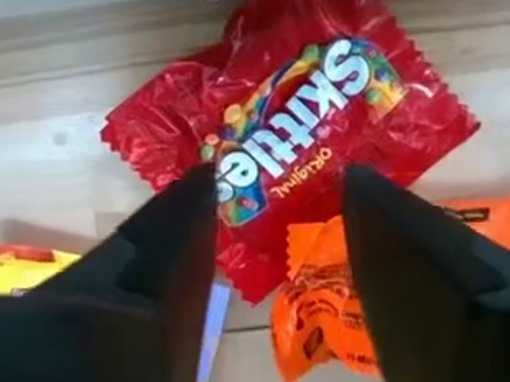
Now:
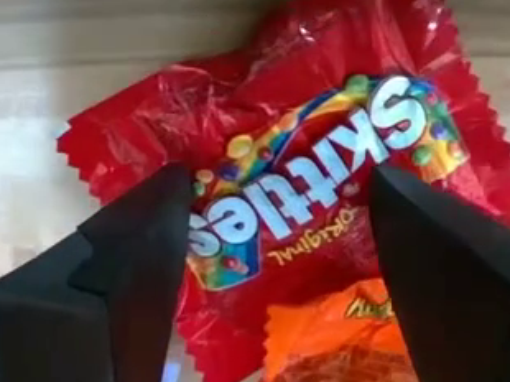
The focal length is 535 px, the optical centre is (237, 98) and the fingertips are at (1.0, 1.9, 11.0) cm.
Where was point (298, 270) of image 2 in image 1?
[296, 199]
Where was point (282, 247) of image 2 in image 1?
[280, 183]
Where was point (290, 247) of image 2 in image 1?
[286, 182]
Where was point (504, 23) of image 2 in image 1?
[448, 6]
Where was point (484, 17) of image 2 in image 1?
[432, 3]
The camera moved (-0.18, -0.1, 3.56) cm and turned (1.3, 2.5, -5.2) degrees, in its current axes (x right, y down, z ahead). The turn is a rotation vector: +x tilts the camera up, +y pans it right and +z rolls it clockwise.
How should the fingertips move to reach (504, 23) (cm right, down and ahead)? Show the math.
In image 1: (448, 6)
Lens distortion: small
With the camera's turn undone = (448, 6) rotated by (-1.3, -2.5, 5.2) degrees = (428, 38)
Shift in x = 428 - 504 = -76 px
Pixels from centre = 428 - 237 = 191 px
Depth = (focal length × move right - pixels from centre × move ahead) / shift = (535 × (-0.18) - 191 × 3.56) / (-76) = (-96.3 - 679.96) / (-76) = -776.26 / (-76) = 10.2 cm
Right of the camera = (x - centre x) × depth / focal length = (504 - 237) × 10.2 / 535 = 5.1 cm
Down from the camera = (y - centre y) × depth / focal length = (23 - 98) × 10.2 / 535 = -1.4 cm
Offset = (right, down, depth) - fingertips = (5.1, -1.4, 10.2) - (1.0, 1.9, 11.0) = (4.1, -3.3, -0.8) cm
Between the fingers? no
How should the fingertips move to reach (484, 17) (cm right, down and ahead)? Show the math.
In image 1: (432, 3)
Lens distortion: small
With the camera's turn undone = (432, 3) rotated by (-1.3, -2.5, 5.2) degrees = (412, 33)
Shift in x = 412 - 484 = -72 px
Pixels from centre = 412 - 237 = 175 px
Depth = (focal length × move right - pixels from centre × move ahead) / shift = (535 × (-0.18) - 175 × 3.56) / (-72) = (-96.3 - 623) / (-72) = -719.3 / (-72) = 10.0 cm
Right of the camera = (x - centre x) × depth / focal length = (484 - 237) × 10.0 / 535 = 4.6 cm
Down from the camera = (y - centre y) × depth / focal length = (17 - 98) × 10.0 / 535 = -1.5 cm
Offset = (right, down, depth) - fingertips = (4.6, -1.5, 10.0) - (1.0, 1.9, 11.0) = (3.6, -3.4, -1.0) cm
Between the fingers? no
